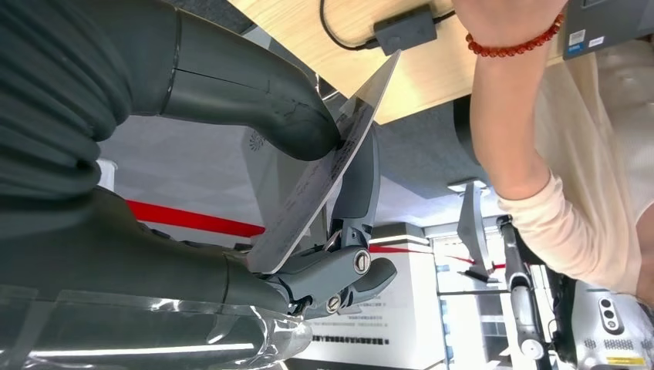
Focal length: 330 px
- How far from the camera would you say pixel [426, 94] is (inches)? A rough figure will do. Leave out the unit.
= 22
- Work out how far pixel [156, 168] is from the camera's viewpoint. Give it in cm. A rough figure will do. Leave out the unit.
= 282
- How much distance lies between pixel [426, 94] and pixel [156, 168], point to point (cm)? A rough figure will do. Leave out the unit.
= 277
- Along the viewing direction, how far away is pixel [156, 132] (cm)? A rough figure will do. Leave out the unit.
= 222
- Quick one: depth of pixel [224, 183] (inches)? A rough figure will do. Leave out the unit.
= 130
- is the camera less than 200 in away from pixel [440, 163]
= yes
